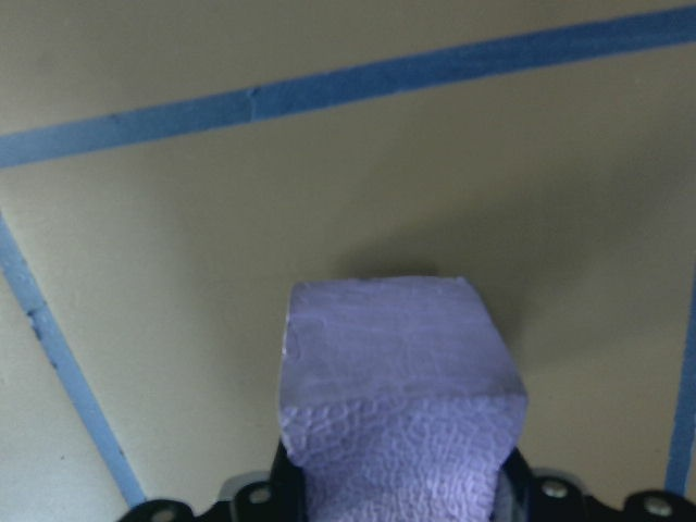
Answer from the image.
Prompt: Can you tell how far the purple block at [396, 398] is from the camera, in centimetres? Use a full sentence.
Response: The depth of the purple block at [396, 398] is 11.1 centimeters.

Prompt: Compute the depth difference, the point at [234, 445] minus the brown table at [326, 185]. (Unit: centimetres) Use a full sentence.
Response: Relative to the brown table at [326, 185], the point at [234, 445] is further back by 5.2 centimeters.

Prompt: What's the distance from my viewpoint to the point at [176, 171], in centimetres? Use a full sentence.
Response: The point at [176, 171] lies at roughly 16.2 centimeters from the camera.

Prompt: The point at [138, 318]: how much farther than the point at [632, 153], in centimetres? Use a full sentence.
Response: The distance from the camera to the point at [138, 318] exceeds that to the point at [632, 153] by 2.9 centimeters.

